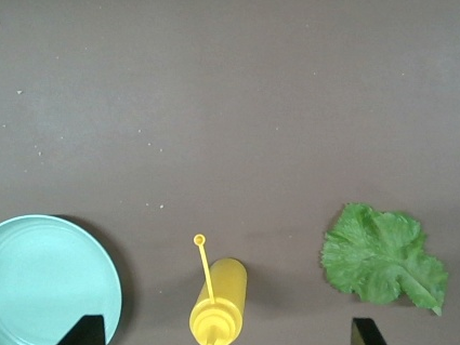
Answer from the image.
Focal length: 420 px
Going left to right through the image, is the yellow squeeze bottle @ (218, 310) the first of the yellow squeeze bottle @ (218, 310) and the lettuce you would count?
yes
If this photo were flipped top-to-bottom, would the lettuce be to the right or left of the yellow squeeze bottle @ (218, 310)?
right
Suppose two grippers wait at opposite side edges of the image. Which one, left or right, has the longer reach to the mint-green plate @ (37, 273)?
right
